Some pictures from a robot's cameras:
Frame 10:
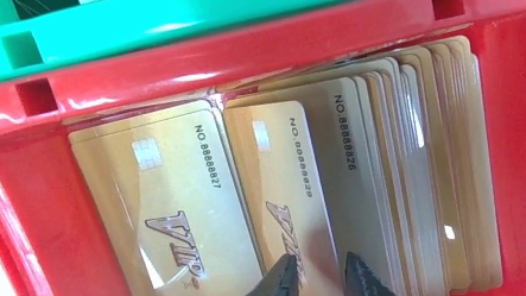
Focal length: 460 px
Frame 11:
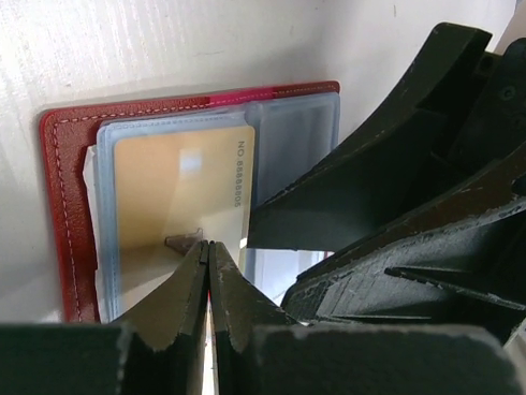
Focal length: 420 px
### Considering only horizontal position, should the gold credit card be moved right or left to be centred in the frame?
right

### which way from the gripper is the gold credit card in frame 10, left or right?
left

